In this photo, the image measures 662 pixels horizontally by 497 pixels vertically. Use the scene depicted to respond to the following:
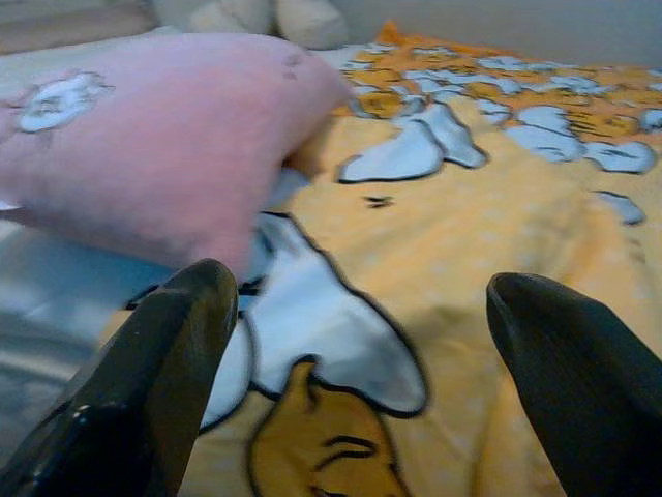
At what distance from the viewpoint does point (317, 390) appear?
9.66 inches

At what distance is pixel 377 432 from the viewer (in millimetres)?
251

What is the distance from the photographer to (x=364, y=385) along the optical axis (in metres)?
0.246

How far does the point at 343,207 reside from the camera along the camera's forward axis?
1.163 feet

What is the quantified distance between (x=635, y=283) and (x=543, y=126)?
432 mm

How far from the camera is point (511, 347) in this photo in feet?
0.309

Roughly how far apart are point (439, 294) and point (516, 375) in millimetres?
158

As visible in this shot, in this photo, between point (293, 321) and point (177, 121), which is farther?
point (177, 121)

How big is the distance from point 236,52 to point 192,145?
168 mm

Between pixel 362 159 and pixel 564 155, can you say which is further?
pixel 564 155

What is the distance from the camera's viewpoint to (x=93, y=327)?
32.6 cm

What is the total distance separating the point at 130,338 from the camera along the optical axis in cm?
6.6

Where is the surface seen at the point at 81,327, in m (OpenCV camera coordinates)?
(-0.197, 0.065, 0.329)

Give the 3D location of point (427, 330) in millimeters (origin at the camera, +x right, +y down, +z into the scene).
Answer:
(55, 50, 242)

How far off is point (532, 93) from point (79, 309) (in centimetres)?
83.1

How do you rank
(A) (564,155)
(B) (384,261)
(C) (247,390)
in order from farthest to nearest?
1. (A) (564,155)
2. (B) (384,261)
3. (C) (247,390)

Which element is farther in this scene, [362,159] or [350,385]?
[362,159]

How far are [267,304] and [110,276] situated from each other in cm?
15.2

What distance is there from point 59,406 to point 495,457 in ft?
0.830

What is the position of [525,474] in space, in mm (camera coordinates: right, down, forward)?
(113, 134, 243)

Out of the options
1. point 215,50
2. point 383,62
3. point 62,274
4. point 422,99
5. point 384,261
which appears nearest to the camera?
point 384,261

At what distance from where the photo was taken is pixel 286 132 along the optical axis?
0.375m

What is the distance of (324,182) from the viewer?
1.287ft
